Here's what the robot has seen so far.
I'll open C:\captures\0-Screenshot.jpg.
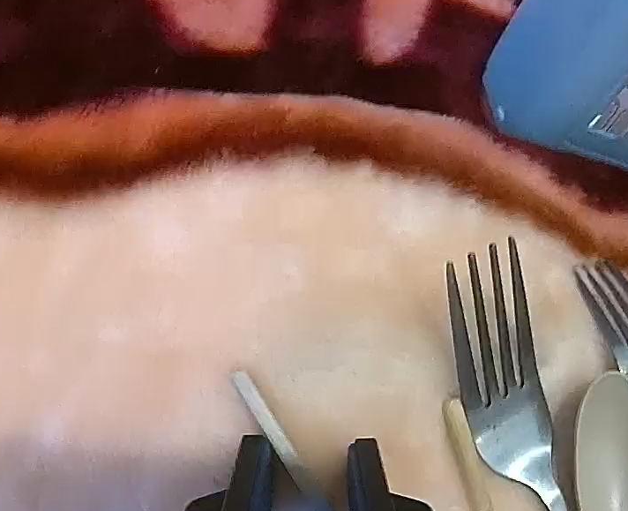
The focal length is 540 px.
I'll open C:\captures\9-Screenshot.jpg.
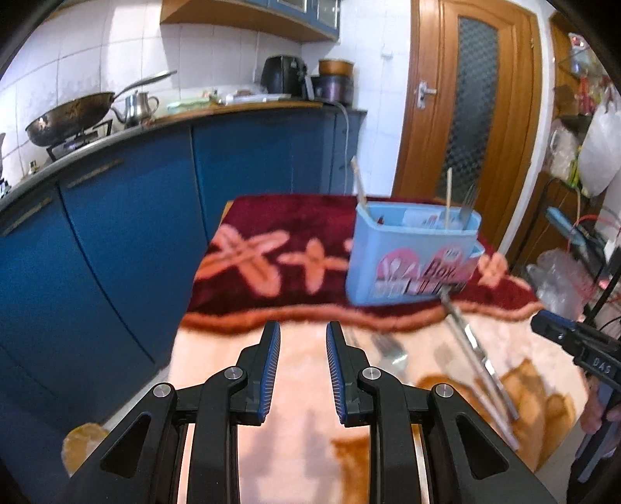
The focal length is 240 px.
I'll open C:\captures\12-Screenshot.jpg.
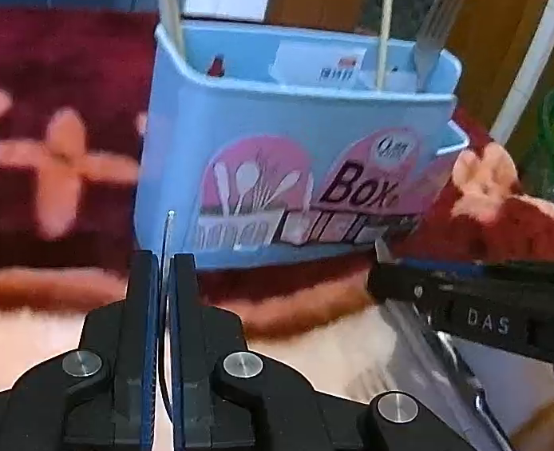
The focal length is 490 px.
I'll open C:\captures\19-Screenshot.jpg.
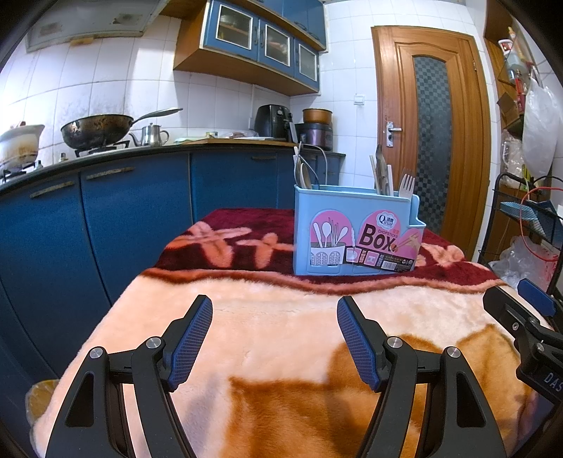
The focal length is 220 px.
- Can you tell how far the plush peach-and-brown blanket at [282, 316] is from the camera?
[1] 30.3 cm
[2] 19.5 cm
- 2
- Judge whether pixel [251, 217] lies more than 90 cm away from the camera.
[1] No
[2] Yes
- 1
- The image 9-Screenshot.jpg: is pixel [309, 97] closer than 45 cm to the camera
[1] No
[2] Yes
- 1
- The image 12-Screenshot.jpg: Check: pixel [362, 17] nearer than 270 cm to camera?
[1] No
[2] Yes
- 2
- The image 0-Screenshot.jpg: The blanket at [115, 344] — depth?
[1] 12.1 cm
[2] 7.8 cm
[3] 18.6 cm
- 1
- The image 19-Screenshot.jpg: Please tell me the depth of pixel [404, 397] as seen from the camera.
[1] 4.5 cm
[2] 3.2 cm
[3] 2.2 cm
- 1
